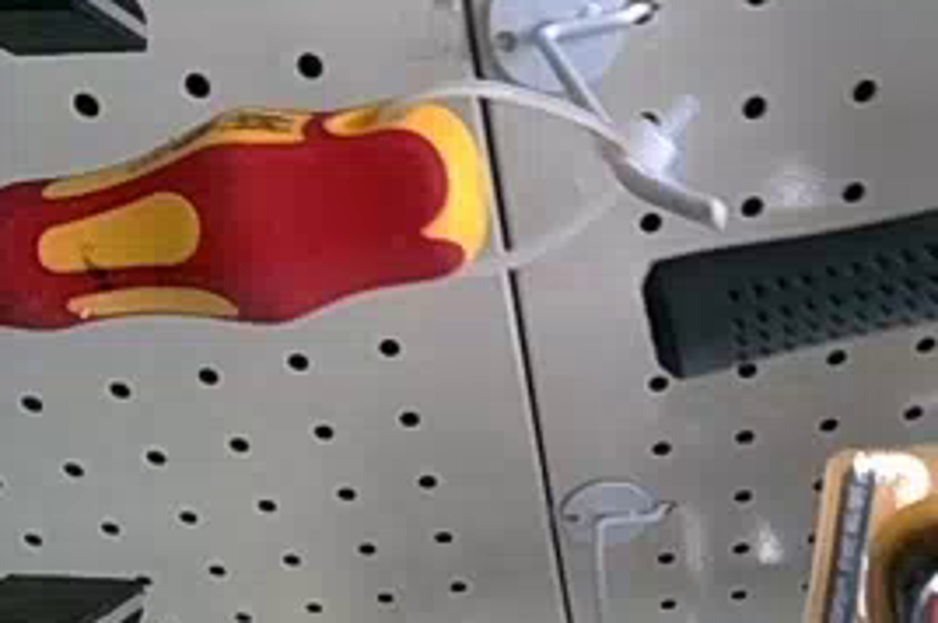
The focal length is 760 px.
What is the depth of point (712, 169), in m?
0.21
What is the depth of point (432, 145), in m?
0.11
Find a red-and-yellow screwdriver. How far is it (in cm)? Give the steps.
Pixel: (260, 222)
Opposite edges: (167, 143), (184, 318)
Span in pixels = √((184 − 167)² + (318 − 143)²) = 176 px
Actual span ≈ 2.6 cm
Depth = focal length × actual span ÷ span in pixels = 760 × 2.6 ÷ 176 = 11.2 cm
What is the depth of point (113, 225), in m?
0.11
